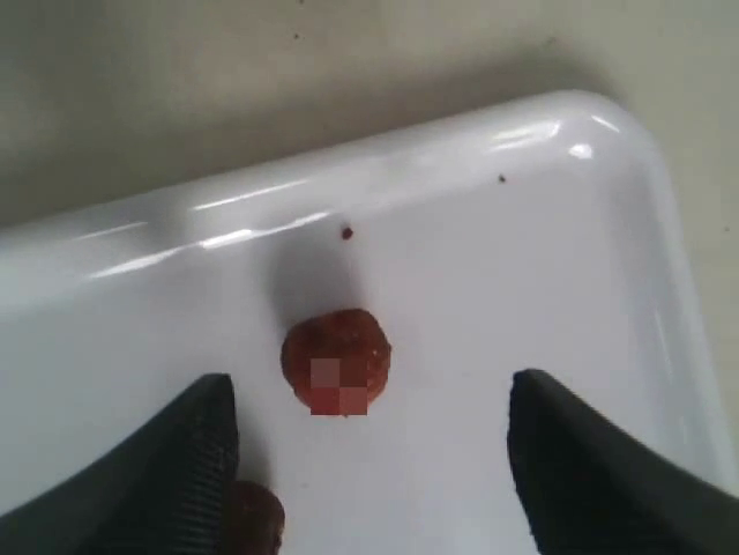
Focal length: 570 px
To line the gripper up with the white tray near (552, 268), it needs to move 53 millimeters to the right.
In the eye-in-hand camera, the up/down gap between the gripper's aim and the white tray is 12 millimeters up.
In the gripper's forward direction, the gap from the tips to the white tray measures 53 millimeters.
